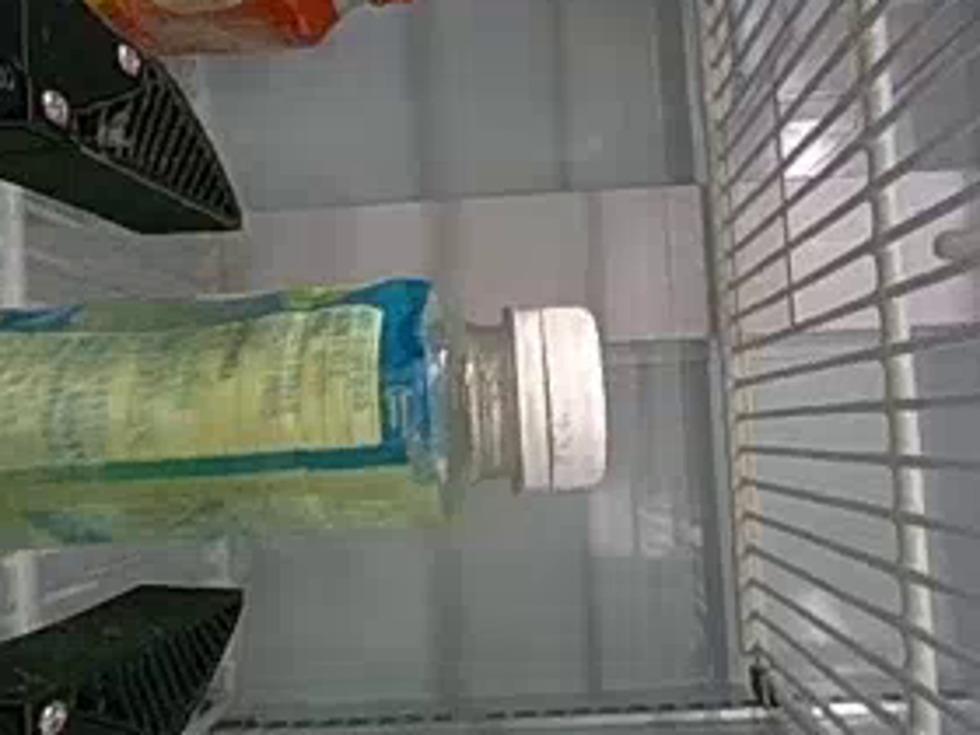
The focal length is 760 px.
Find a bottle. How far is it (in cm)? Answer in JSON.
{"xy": [313, 407], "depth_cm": 14.3}
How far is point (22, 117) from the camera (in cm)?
11.5
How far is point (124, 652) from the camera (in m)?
0.131
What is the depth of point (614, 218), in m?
0.412
